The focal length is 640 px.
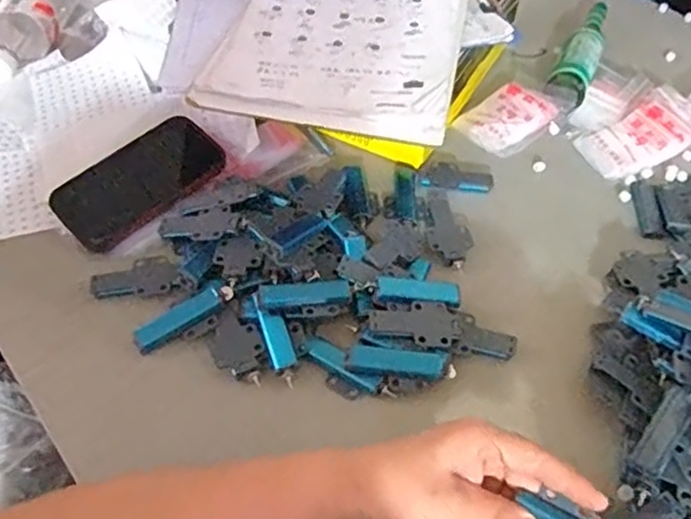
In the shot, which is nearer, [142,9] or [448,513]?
[448,513]

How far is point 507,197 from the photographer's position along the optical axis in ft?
2.210

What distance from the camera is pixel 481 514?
0.363 metres

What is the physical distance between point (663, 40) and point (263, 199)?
64.3cm

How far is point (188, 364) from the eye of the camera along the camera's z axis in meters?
0.518

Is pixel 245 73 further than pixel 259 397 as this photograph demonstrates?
Yes

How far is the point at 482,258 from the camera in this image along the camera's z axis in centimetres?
61.5

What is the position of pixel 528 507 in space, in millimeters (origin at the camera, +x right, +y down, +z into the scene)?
(106, 143, 369)

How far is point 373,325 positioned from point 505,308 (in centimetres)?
13.1

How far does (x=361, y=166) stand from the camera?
68.8 centimetres

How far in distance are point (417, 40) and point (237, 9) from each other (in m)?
0.191

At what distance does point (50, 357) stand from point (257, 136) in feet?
1.016

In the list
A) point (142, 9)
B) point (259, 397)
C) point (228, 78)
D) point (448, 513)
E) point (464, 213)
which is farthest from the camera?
point (142, 9)

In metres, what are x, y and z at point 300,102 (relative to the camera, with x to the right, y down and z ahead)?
(-0.040, -0.138, 0.565)

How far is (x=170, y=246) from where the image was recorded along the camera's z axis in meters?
0.592

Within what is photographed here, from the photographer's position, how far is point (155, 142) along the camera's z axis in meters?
0.646

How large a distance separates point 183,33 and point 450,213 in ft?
1.065

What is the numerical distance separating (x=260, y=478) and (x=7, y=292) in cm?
31.7

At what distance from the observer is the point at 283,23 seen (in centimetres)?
65.0

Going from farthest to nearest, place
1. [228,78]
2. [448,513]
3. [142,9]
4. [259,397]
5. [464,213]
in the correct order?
[142,9] > [464,213] > [228,78] > [259,397] > [448,513]

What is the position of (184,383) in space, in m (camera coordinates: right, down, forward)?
(-0.128, 0.099, 0.508)

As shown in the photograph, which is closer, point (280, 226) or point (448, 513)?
point (448, 513)

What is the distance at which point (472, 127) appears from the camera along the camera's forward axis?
0.738 m
